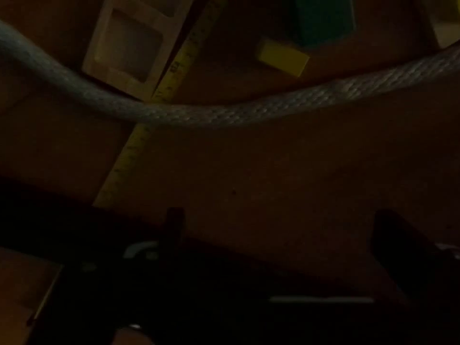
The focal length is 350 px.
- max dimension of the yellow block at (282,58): 3.6 cm
